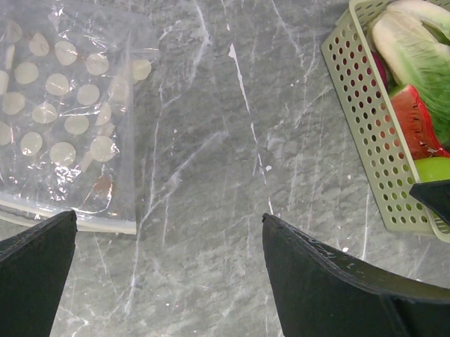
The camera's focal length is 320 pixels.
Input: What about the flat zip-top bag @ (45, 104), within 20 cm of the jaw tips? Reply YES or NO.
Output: NO
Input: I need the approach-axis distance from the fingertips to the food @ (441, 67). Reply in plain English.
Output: The remaining forward travel before the fingers are even with the food @ (441, 67) is 0.257 m.
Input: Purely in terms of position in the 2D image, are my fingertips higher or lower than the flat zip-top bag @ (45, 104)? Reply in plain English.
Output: The fingertips are lower in the 2D image.
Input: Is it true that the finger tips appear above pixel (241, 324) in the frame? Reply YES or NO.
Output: YES.
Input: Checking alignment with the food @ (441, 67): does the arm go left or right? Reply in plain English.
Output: The lateral correction needed for the food @ (441, 67) is to the right.
